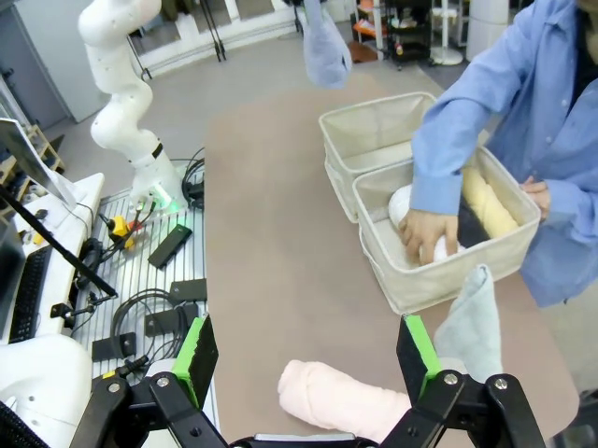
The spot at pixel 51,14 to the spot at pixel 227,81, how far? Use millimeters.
Looks like 2454 mm.
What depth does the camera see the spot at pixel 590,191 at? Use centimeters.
I'd estimate 46.0 cm.
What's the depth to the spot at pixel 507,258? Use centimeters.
50.4 cm from the camera.
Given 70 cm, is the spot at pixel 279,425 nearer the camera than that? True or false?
true
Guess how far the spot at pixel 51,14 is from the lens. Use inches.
Depth: 100.8 in.
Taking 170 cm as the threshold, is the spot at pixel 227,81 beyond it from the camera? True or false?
true
